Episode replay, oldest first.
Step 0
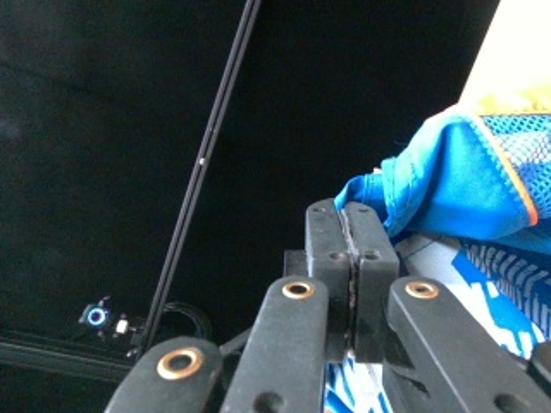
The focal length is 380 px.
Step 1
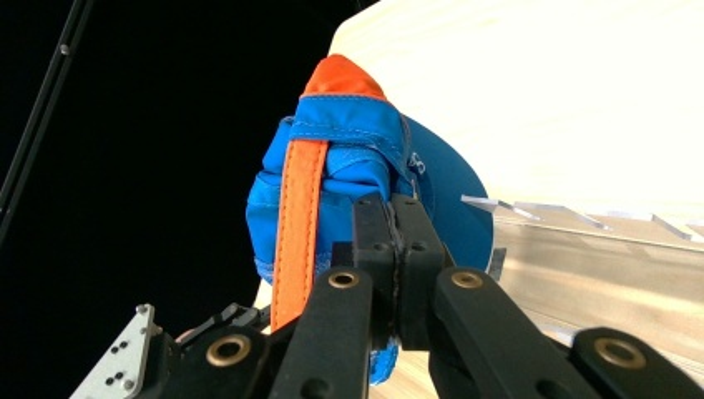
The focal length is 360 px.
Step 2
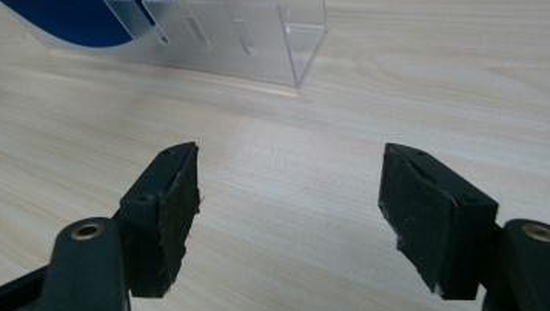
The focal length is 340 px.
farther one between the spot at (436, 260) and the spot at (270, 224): spot at (270, 224)
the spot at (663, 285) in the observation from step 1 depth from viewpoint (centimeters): 20
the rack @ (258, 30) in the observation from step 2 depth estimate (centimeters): 20
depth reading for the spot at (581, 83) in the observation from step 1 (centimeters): 27
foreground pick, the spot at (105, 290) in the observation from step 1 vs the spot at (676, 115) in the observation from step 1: spot at (676, 115) in the observation from step 1
